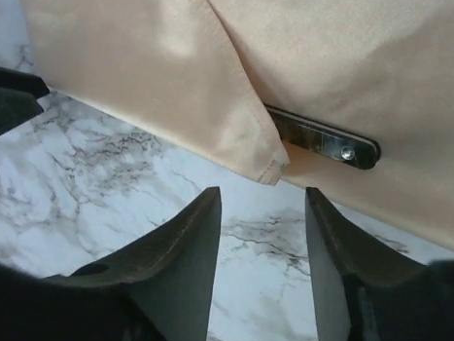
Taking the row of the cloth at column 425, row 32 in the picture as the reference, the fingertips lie below it.
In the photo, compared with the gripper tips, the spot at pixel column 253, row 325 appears lower.
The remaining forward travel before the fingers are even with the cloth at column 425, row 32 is 4 cm.
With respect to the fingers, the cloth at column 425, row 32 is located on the right.
